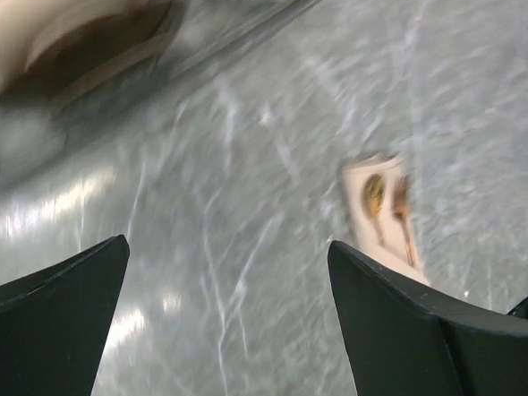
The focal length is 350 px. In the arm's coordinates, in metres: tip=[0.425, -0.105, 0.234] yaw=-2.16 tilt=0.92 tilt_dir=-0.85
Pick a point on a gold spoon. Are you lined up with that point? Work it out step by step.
Gold spoon: at (373, 192)
Going straight down, the gripper lands at: (167, 220)
Error right in the picture: about 0.232 m
Error up in the picture: about 0.032 m
Picture right, in the arm's axes = (cos(yaw), sin(yaw)) = (cos(-2.16), sin(-2.16)) = (-0.556, -0.831)
Picture up, in the arm's axes = (-sin(yaw), cos(yaw)) = (0.831, -0.556)
Move = error right * picture right + error up * picture up = 0.232 * (-0.556, -0.831) + 0.032 * (0.831, -0.556) = (-0.102, -0.211) m
Goal = tip + move = (0.425, -0.105) + (-0.102, -0.211) = (0.323, -0.316) m
Length of the move = sqrt((-0.102)^2 + (-0.211)^2) = 0.234 m
Lined up (within 0.02 m)? 0.234 >= 0.02, so no
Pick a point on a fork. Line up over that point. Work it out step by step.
Fork: at (401, 212)
Going straight down, the gripper lands at: (167, 220)
Error right in the picture: about 0.283 m
Error up in the picture: about 0.008 m
Picture right, in the arm's axes = (cos(yaw), sin(yaw)) = (cos(-2.16), sin(-2.16)) = (-0.556, -0.831)
Picture up, in the arm's axes = (-sin(yaw), cos(yaw)) = (0.831, -0.556)
Move = error right * picture right + error up * picture up = 0.283 * (-0.556, -0.831) + 0.008 * (0.831, -0.556) = (-0.151, -0.240) m
Goal = tip + move = (0.425, -0.105) + (-0.151, -0.240) = (0.274, -0.345) m
Length of the move = sqrt((-0.151)^2 + (-0.240)^2) = 0.284 m
Already lined up (within 0.02 m)? 0.284 >= 0.02, so no
